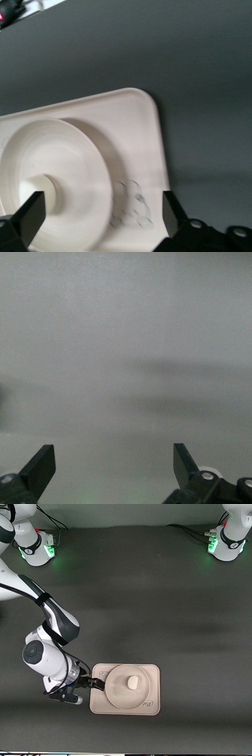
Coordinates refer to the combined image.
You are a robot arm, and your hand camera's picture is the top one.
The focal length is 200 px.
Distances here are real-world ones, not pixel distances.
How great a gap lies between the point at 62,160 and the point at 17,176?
92 mm

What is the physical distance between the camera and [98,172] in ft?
0.949

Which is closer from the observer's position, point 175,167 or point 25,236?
point 25,236

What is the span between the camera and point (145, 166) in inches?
10.62

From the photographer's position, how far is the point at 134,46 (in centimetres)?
27.3

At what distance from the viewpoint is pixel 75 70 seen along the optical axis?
29.9cm

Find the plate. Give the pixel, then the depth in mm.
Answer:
(65, 152), 303 mm

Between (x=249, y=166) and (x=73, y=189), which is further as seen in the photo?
(x=73, y=189)

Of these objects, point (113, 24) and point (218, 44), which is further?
point (113, 24)

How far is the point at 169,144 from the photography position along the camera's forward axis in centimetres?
26.5

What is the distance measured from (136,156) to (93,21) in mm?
202

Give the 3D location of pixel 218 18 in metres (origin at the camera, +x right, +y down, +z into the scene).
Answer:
(0.109, -0.127, 0.245)

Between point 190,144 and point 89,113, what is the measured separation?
0.144 meters

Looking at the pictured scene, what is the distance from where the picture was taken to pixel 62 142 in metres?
0.304

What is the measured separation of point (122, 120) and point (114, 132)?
0.067 ft

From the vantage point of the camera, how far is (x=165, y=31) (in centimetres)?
26.2

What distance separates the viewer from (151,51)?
0.877ft

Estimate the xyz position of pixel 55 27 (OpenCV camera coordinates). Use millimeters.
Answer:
(-109, -153, 306)
